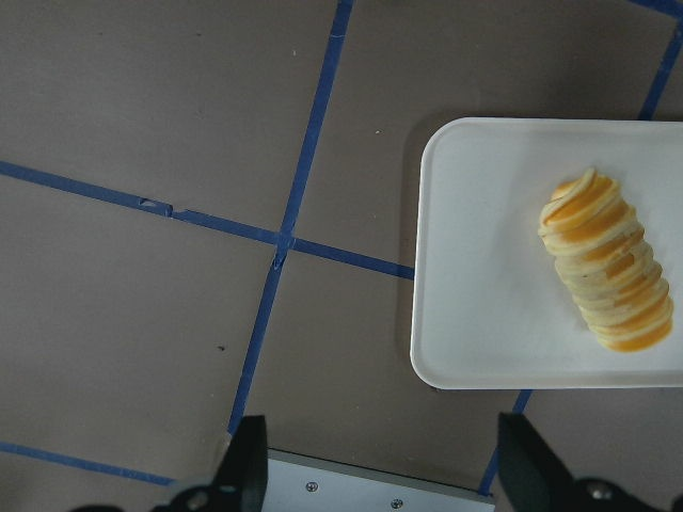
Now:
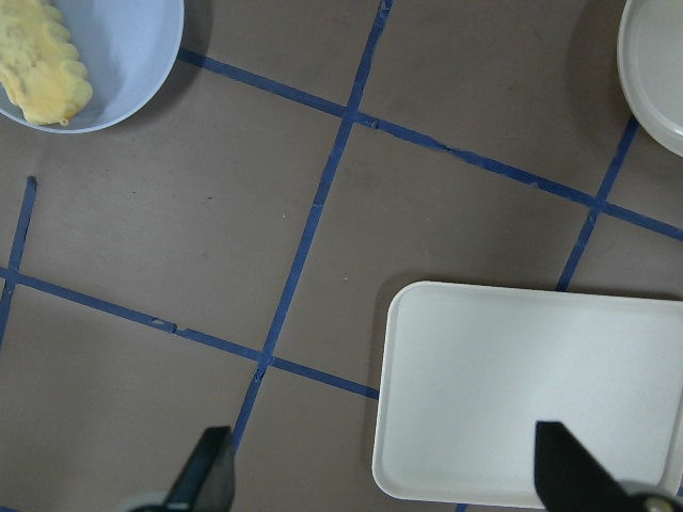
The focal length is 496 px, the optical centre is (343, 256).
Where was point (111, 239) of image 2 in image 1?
[78, 99]
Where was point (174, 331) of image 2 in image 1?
[170, 213]
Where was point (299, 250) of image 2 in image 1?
[317, 98]
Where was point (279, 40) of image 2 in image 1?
out of view
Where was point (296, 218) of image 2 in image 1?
[310, 55]
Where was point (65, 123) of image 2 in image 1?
out of view
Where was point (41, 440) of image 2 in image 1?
[24, 358]
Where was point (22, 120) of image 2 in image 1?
out of view
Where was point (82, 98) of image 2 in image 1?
out of view
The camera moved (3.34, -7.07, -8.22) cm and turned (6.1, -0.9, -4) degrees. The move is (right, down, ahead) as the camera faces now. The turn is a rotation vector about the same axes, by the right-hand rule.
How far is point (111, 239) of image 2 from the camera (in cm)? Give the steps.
Same point in image 1: (78, 99)
Lens distortion: small
With the camera's turn undone = (78, 99) rotated by (-6.1, 0.9, 4) degrees = (105, 139)
Disparity in y = 139 - 239 = -100 px
Pixels from centre = 139 - 256 = -117 px
Depth = (focal length * move down - pixels from centre * move ahead) / disparity = (496 * (-7.07) - (-117) * (-8.22)) / (-100) = (-3506.72 - 961.74) / (-100) = -4468.46 / (-100) = 44.7 cm
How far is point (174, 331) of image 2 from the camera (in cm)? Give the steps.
Same point in image 1: (170, 213)
Lens distortion: small
With the camera's turn undone = (170, 213) rotated by (-6.1, 0.9, 4) degrees = (181, 254)
Disparity in y = 254 - 331 = -77 px
Pixels from centre = 254 - 256 = -2 px
Depth = (focal length * move down - pixels from centre * move ahead) / disparity = (496 * (-7.07) - (-2) * (-8.22)) / (-77) = (-3506.72 - 16.44) / (-77) = -3523.16 / (-77) = 45.8 cm
